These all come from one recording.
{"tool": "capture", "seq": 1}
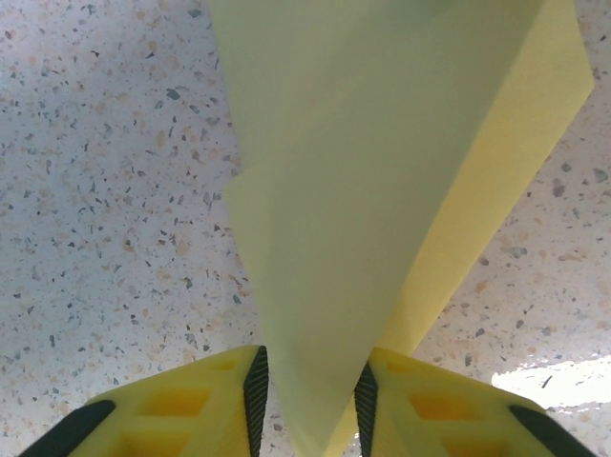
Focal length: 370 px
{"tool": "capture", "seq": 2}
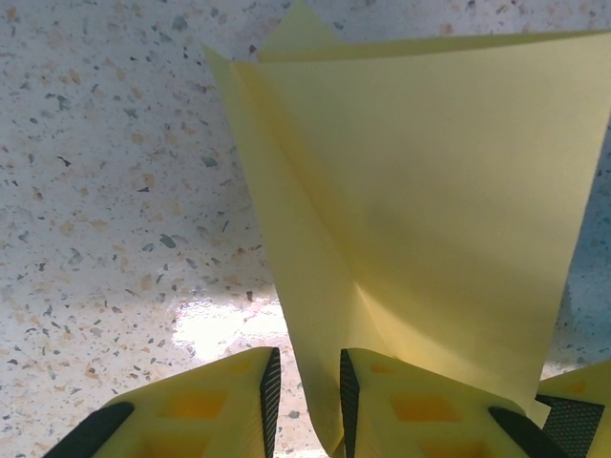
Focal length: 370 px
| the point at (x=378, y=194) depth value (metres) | 0.096 |
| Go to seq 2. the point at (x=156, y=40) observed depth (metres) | 0.094 |
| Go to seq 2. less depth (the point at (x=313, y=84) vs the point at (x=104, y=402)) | point at (x=313, y=84) |
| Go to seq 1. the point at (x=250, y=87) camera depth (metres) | 0.113 |
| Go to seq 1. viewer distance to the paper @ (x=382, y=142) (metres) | 0.103 |
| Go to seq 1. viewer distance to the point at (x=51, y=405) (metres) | 0.132 |
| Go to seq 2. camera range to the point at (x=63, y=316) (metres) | 0.112 |
